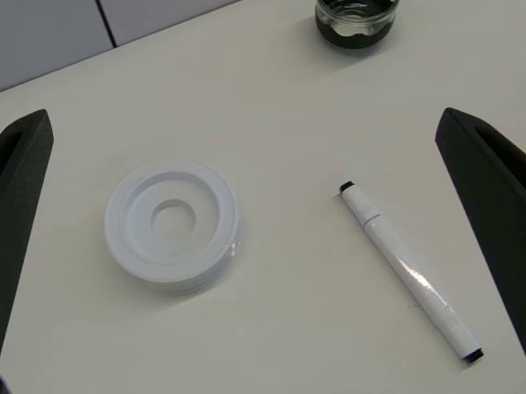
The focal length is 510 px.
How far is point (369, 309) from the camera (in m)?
0.38
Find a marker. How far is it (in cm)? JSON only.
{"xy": [375, 225], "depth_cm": 39.8}
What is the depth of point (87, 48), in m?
0.54
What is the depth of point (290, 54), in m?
0.52
